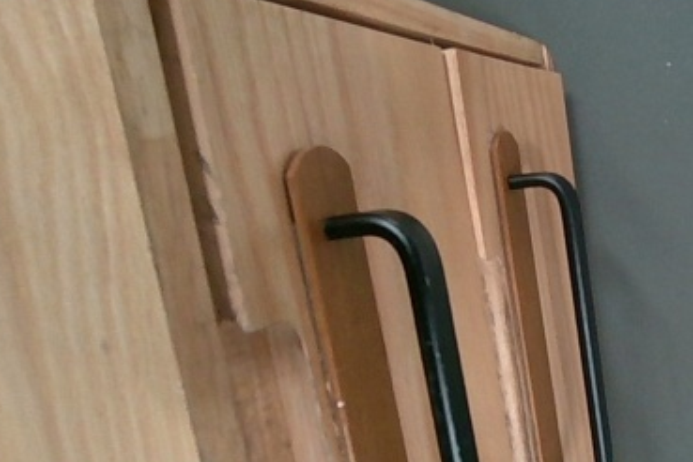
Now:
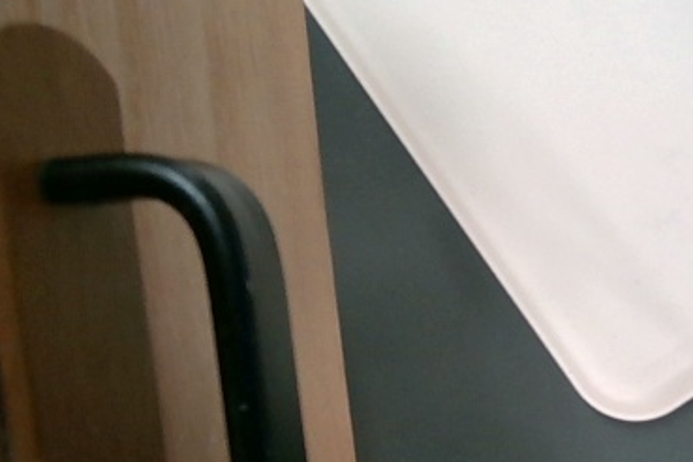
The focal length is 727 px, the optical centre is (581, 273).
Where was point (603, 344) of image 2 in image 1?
out of view
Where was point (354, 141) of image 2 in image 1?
out of view
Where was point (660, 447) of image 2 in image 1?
out of view
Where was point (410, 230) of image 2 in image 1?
out of view
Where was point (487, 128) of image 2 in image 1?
out of view
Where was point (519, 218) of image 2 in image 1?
out of view
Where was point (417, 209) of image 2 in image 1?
out of view
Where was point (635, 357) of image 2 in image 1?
out of view
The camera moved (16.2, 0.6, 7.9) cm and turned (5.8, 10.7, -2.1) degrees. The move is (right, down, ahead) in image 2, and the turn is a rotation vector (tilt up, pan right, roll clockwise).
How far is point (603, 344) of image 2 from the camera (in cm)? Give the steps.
In image 1: out of view, so can't triangulate
Depth ≈ 37.4 cm
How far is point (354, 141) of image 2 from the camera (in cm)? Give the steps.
In image 1: out of view, so can't triangulate
Depth ≈ 38.0 cm
